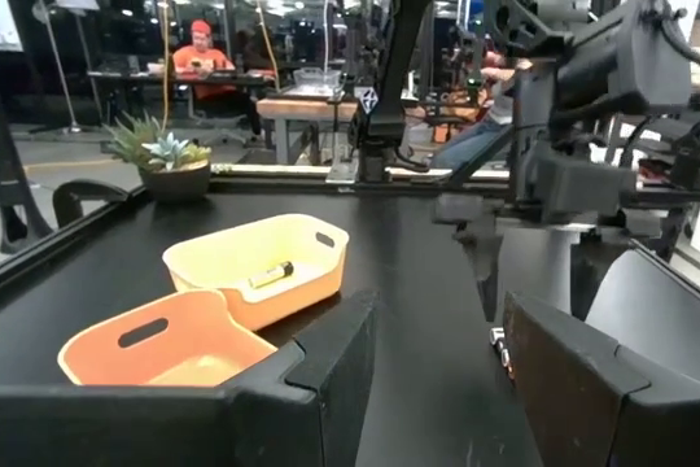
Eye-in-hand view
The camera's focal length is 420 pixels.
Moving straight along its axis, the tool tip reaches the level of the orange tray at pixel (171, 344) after 17 centimetres.
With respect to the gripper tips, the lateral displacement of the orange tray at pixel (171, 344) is 18 centimetres to the left.
